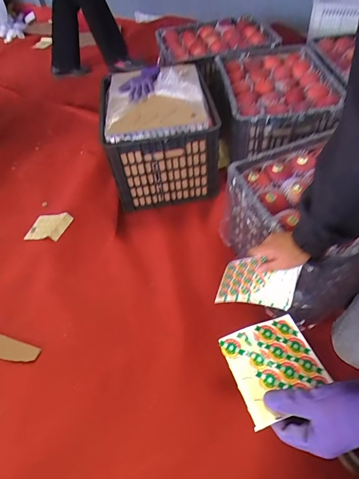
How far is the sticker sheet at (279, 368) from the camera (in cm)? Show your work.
Edges: (242, 328), (282, 420)
Real span ≈ 12.9 cm
Span in pixels = √((282 - 242)² + (420 - 328)²) = 100 px
Focal length ≈ 330 px
Distance from the camera = focal length × real span / span in pixels = 330 × 12.9 / 100 = 42.6 cm
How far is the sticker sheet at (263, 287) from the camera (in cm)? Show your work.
Edges: (221, 279), (295, 287)
Real span ≈ 16.1 cm
Span in pixels = √((295 - 221)² + (287 - 279)²) = 74 px
Distance from the camera = focal length × real span / span in pixels = 330 × 16.1 / 74 = 71.8 cm
